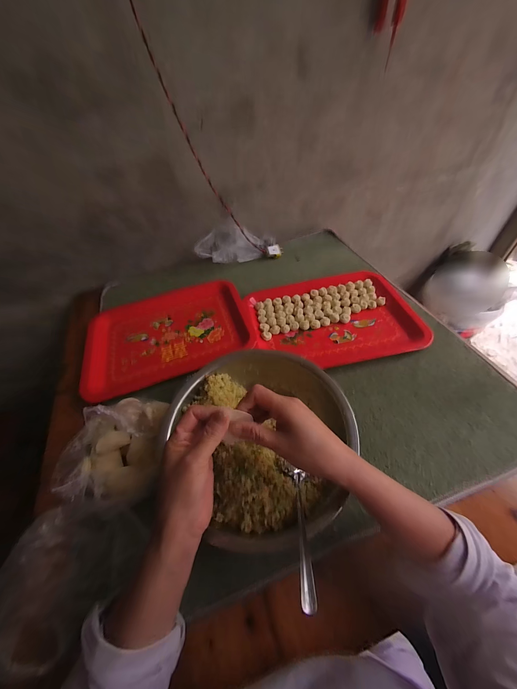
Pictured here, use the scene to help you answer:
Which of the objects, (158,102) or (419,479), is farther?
(158,102)

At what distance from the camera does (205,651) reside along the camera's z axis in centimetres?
29.4

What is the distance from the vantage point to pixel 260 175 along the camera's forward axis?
2.251 feet

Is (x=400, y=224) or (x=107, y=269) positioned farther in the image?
(x=400, y=224)

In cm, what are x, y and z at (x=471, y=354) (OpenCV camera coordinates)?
(42.3, 2.1, 49.6)

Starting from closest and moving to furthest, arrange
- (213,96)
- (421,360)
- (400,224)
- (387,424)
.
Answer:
(387,424) < (421,360) < (213,96) < (400,224)

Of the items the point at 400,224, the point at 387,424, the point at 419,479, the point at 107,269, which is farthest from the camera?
the point at 400,224

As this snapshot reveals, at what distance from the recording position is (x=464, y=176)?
899 mm

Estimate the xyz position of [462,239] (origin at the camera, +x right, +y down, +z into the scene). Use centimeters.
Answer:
(90.0, -46.5, 110.0)

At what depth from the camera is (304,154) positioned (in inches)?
27.25

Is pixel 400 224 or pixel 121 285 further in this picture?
pixel 400 224

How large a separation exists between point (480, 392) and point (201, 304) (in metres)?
0.61

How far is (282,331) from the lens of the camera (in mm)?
571

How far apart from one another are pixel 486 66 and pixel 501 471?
1.04 metres

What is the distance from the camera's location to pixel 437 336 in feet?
1.72

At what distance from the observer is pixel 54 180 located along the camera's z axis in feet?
1.91

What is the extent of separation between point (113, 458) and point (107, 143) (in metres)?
0.65

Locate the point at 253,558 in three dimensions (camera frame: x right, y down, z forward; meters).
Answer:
(-0.006, 0.281, 0.327)

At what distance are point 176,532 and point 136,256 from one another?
2.412 feet

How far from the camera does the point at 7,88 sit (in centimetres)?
44.8

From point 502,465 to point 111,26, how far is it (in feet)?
3.19

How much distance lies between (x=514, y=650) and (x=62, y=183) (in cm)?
98.9

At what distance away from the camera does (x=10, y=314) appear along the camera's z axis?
0.73 m
